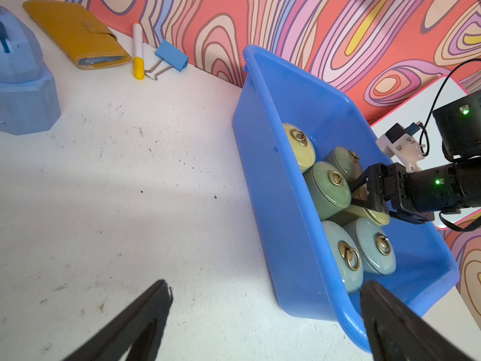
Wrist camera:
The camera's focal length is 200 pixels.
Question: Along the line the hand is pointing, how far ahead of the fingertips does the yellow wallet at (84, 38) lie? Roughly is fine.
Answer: Roughly 0.28 m.

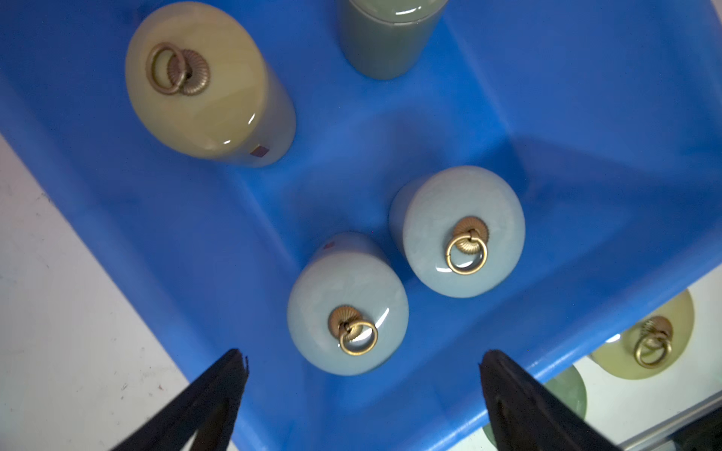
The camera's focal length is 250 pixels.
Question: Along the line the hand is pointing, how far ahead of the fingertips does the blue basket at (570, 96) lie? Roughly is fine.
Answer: Roughly 0.13 m.

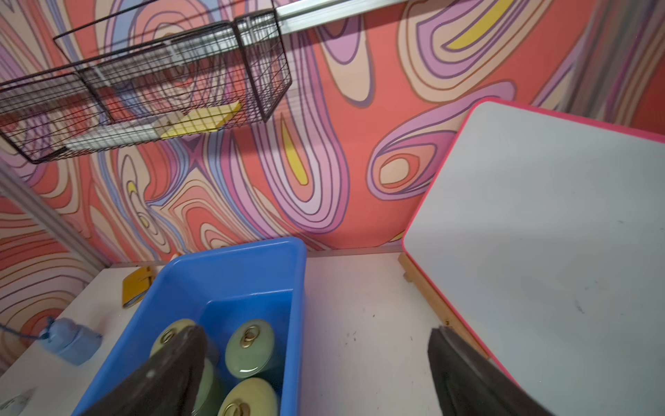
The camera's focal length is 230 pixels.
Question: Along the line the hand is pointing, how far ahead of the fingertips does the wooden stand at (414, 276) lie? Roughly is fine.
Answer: Roughly 0.27 m.

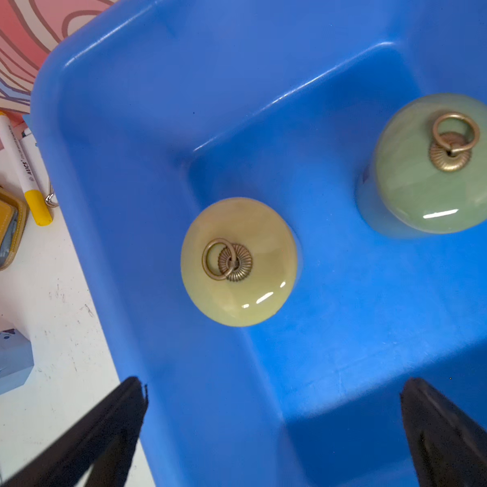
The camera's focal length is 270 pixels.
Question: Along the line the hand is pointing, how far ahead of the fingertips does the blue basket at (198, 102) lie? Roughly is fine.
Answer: Roughly 0.19 m.

